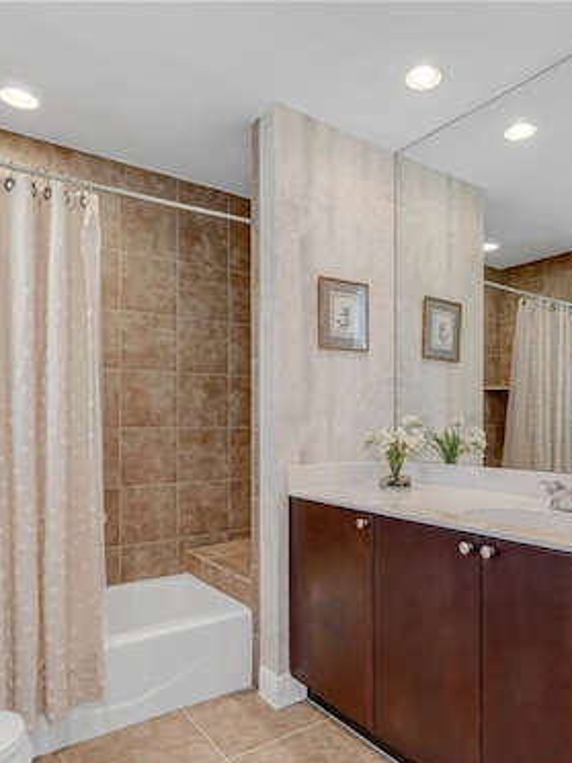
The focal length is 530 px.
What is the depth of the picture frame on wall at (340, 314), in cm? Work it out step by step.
Endpoints: (342, 279), (342, 351)
True size ≈ 30.5 cm
Size in the image = 351 − 279 = 72 px
Distance = focal length × true size ÷ size in the image = 530 × 30.5 ÷ 72 = 224.5 cm
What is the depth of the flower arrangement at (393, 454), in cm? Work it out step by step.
Endpoints: (382, 428), (409, 485)
True size ≈ 25.6 cm
Size in the image = √((409 − 382)² + (485 − 428)²) = 63 px
Distance = focal length × true size ÷ size in the image = 530 × 25.6 ÷ 63 = 215.4 cm
